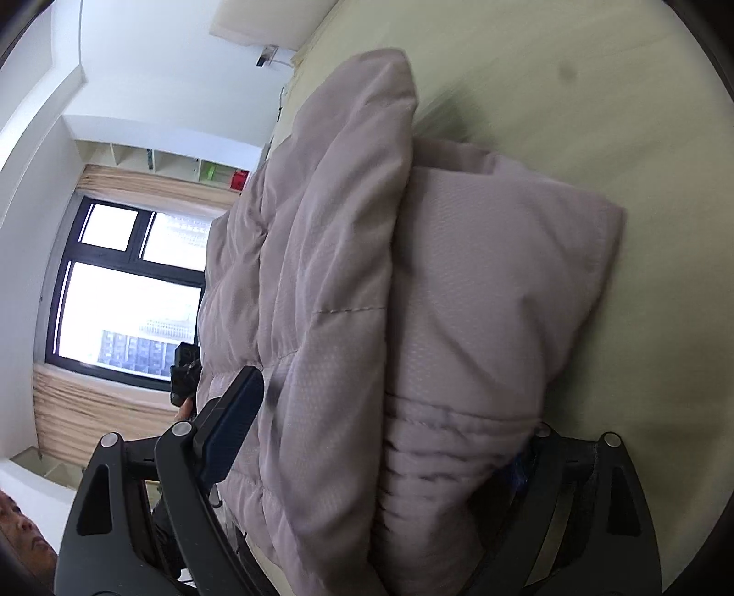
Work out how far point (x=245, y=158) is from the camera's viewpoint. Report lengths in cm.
170.7 cm or so.

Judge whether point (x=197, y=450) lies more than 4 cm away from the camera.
Yes

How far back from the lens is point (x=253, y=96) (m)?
Looks like 1.509 m.

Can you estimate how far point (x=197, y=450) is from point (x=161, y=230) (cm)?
Estimated: 284.7 cm.

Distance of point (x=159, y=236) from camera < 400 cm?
Yes

